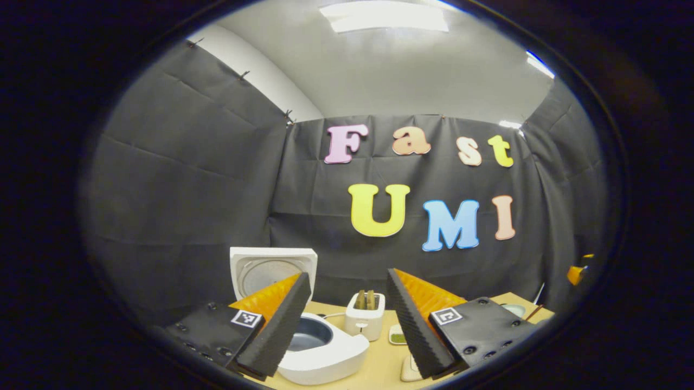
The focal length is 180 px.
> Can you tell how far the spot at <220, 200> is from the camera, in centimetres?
74.0 centimeters
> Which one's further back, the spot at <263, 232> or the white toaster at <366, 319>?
the spot at <263, 232>
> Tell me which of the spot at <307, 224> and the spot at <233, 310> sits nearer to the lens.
the spot at <233, 310>
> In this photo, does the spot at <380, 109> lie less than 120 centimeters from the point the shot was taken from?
nope
